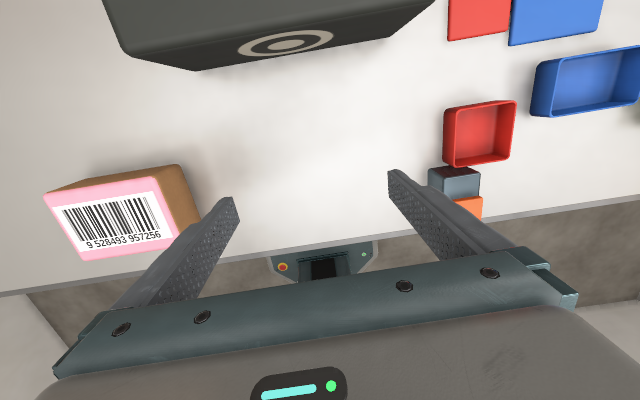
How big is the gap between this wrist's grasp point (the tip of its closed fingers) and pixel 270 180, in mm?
242

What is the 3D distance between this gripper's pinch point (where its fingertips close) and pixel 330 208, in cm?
25.2

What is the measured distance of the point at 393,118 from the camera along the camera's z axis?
40.1cm

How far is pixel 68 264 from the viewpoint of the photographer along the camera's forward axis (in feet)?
1.598

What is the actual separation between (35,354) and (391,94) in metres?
2.506

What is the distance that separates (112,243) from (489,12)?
25.49 inches

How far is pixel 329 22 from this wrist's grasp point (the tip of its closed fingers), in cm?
16.5

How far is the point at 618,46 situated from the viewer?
37.1 centimetres

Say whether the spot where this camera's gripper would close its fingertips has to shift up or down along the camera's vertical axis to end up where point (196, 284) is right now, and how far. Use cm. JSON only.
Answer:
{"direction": "down", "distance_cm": 4.8}

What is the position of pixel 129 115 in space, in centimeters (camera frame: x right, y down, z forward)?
(-29.9, -13.2, 38.7)

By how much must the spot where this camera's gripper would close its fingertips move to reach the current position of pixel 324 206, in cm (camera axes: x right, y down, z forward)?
(1.5, 1.5, 24.8)

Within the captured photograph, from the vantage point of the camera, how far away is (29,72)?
36.0 cm

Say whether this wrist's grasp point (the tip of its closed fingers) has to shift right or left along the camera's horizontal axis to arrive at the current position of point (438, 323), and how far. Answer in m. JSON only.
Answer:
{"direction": "right", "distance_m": 0.035}

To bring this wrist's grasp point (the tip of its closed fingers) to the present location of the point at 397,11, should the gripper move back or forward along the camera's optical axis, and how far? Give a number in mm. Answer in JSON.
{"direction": "forward", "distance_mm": 23}

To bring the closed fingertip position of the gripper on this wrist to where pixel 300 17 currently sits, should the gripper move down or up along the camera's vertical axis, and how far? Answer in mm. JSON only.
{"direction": "up", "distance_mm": 161}

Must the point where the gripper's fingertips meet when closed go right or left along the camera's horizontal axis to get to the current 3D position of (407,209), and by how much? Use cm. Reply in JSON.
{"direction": "right", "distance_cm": 6.5}

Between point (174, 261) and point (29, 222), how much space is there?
563mm

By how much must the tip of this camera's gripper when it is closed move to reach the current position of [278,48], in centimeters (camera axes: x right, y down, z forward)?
(-4.3, -18.0, 9.0)

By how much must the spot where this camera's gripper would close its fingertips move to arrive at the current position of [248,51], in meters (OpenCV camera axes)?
(-0.076, -0.170, 0.079)

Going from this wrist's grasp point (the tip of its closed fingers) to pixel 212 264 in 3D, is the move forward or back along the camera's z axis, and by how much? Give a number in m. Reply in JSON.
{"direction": "back", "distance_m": 0.056}
